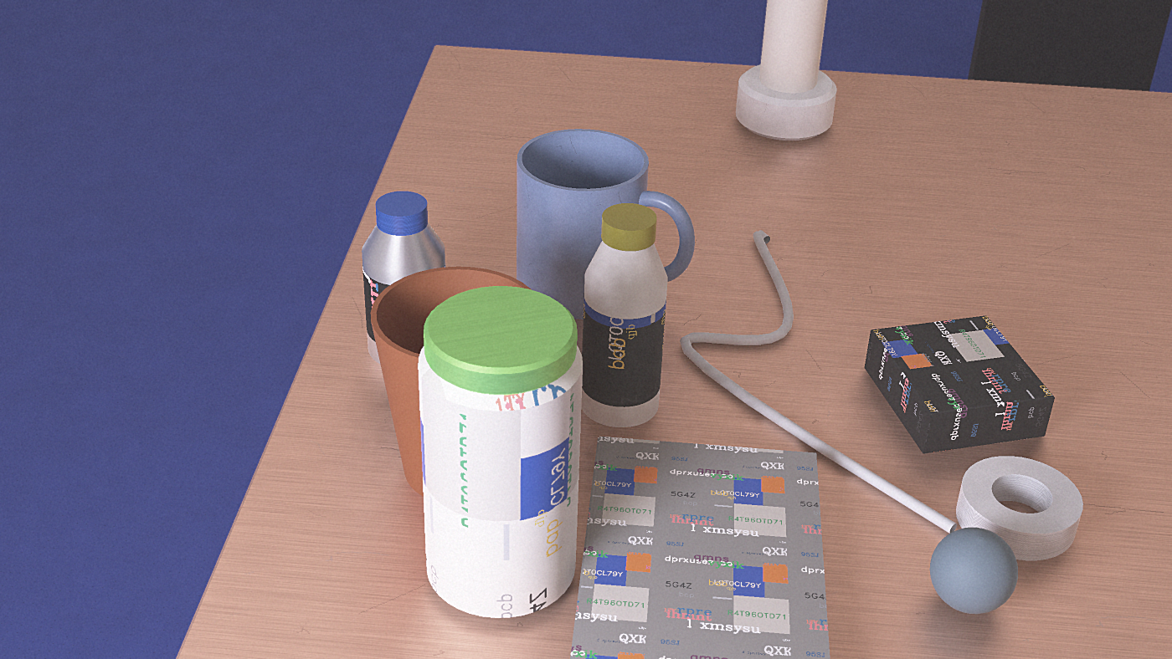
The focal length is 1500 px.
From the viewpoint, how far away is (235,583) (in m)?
0.76

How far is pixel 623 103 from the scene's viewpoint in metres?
1.22

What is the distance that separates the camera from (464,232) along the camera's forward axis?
104.7cm

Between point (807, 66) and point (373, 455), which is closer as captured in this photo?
point (373, 455)

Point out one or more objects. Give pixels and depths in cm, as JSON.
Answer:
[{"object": "ball", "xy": [974, 570], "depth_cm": 72.9}]

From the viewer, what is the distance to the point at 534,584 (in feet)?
2.39

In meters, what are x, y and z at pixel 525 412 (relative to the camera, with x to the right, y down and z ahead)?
(-0.027, 0.037, 0.665)

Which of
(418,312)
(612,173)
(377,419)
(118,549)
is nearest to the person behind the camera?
(418,312)

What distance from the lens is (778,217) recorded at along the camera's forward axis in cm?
107.7

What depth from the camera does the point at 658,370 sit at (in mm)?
863

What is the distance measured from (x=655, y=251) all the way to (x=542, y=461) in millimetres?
185

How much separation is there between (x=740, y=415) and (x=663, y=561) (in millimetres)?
155

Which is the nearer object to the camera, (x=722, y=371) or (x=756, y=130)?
(x=722, y=371)

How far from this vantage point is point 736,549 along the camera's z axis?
763mm

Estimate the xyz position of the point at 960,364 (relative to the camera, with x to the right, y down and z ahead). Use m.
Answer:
(0.220, 0.020, 0.882)

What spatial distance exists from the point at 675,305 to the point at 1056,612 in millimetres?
326

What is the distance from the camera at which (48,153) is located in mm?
2594

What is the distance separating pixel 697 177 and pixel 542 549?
472mm
